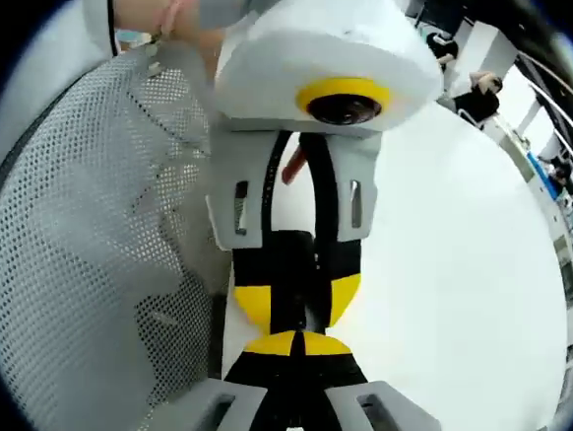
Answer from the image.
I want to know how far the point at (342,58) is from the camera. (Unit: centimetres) 3.5 cm
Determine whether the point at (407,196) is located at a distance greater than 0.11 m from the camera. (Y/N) Y
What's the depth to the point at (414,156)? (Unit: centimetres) 28.8 cm
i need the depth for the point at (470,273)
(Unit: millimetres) 179 mm
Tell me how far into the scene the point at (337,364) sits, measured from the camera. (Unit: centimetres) 6.4 cm
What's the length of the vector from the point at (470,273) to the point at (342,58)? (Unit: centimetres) 28.3 cm
